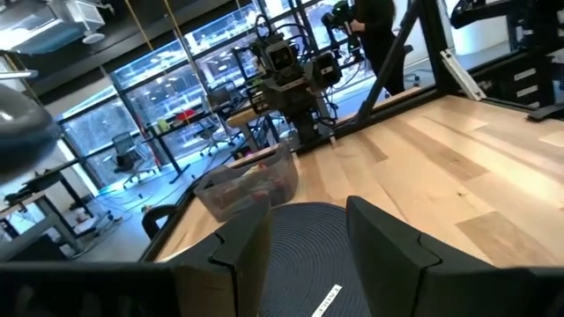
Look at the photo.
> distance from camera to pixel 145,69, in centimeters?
443.9 cm
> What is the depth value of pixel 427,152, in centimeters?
50.1 cm
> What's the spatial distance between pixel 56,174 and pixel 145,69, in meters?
2.012 m
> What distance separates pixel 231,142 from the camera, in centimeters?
411.6 cm
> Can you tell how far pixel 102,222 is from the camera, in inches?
154.7 in
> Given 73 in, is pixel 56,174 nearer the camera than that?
no
